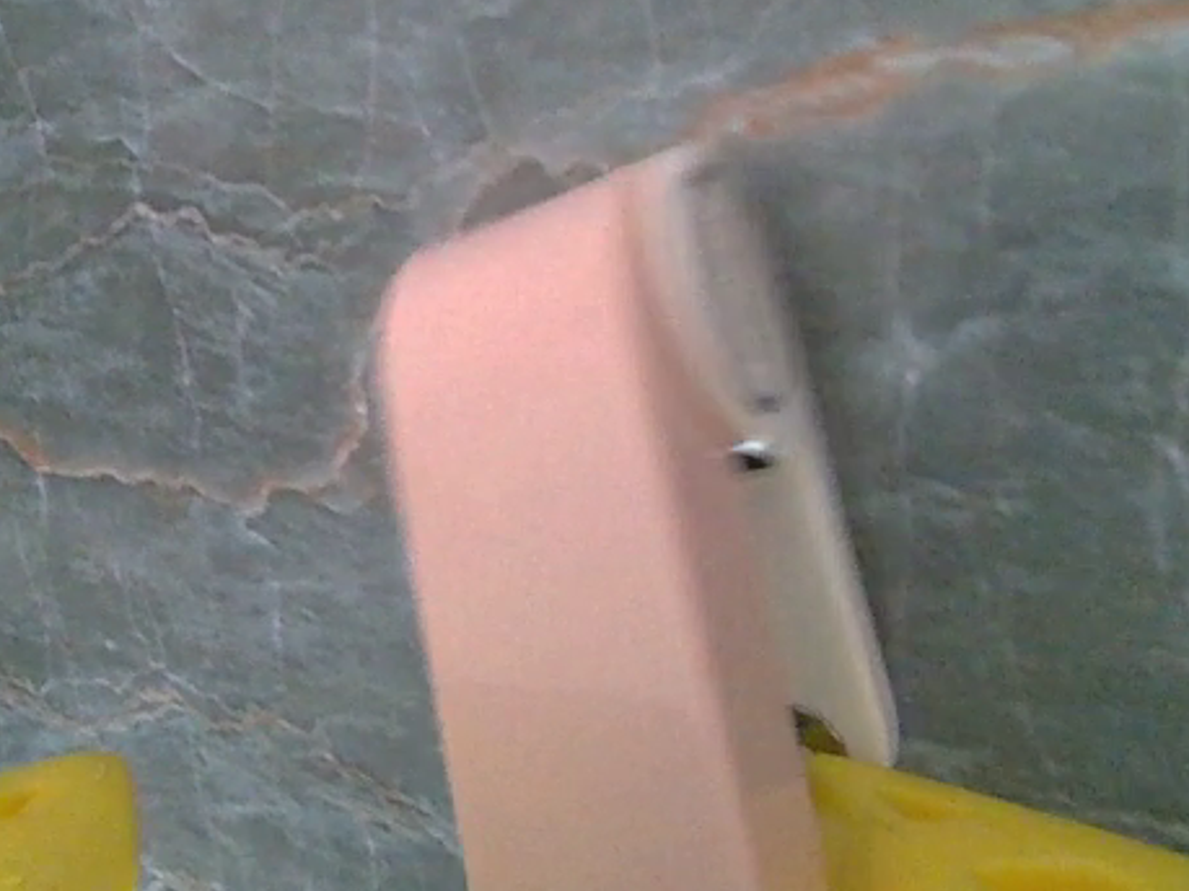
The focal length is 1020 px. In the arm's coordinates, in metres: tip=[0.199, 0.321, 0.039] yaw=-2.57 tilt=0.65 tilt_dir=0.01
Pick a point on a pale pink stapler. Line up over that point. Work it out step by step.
Pale pink stapler: pixel (625, 532)
Going straight down, the gripper lands at: (568, 715)
Gap right in the image ≈ 0.022 m
Gap up in the image ≈ 0.030 m
Image right, in the arm's axes = (cos(yaw), sin(yaw)) = (cos(-2.57), sin(-2.57)) = (-0.841, -0.541)
Image up, in the arm's axes = (-sin(yaw), cos(yaw)) = (0.541, -0.841)
Move = gap right × image right + gap up × image up = 0.022 × (-0.841, -0.541) + 0.030 × (0.541, -0.841) = (-0.002, -0.037) m
New position = tip + move = (0.199, 0.321) + (-0.002, -0.037) = (0.197, 0.284) m
Length of the move = √((-0.002)² + (-0.037)²) = 0.037 m
Lined up already (within 0.02 m)? 0.037 ≥ 0.02, so no
